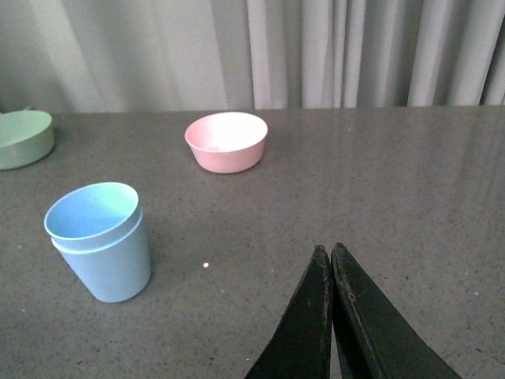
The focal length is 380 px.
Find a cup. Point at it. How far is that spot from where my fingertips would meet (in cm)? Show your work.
Where the fingertips would meet: at (327, 254), depth ~ 10.0 cm
Cup: at (104, 216), depth ~ 37.5 cm
Ahead = object depth - fingertip depth = 37.5 - 10.0 = 27.5 cm
Right of the fingertips ~ -20.1 cm
Down from the fingertips ~ 2.5 cm
Distance = sqrt(ahead**2 + right**2 + down**2) = sqrt(27.5**2 + (-20.1)**2 + 2.5**2) = 34.2 cm
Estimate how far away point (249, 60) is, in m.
0.69
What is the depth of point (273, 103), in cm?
72.6
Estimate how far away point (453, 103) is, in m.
0.75
